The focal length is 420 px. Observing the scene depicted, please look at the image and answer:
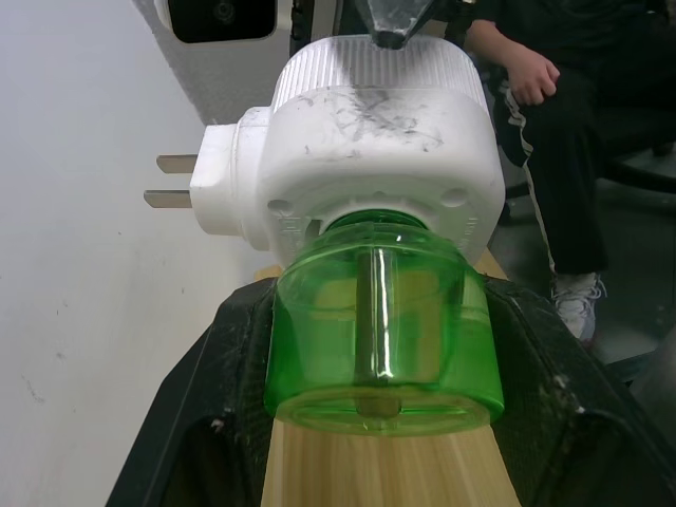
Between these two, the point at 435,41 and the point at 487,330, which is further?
the point at 435,41

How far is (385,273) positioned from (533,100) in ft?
3.21

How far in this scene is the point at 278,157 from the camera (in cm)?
8.0

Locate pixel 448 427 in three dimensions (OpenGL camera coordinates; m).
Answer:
(0.021, -0.034, -0.081)

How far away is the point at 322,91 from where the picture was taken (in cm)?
8.4

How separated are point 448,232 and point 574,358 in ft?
0.12

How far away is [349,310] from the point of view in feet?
0.22

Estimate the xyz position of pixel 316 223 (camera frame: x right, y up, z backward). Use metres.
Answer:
(-0.005, 0.006, -0.090)

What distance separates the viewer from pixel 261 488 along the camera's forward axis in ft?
0.23

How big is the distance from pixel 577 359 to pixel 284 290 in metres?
0.05

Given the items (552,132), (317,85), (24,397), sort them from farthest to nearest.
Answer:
(552,132) → (24,397) → (317,85)

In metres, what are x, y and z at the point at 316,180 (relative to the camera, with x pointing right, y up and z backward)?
(-0.004, 0.013, -0.078)

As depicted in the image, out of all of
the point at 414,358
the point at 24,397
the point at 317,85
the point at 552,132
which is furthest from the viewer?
the point at 552,132

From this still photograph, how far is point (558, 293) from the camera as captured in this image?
3.379 ft

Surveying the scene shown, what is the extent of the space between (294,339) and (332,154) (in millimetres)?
33

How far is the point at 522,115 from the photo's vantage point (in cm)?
92.3

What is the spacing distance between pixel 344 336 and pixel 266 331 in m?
0.02

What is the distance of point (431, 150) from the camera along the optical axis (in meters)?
0.08

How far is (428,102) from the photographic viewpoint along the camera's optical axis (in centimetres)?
8.1

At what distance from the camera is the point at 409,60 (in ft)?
0.28

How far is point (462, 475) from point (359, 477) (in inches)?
3.27

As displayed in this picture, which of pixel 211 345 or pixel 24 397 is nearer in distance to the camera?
pixel 211 345

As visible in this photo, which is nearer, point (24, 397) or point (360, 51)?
point (360, 51)
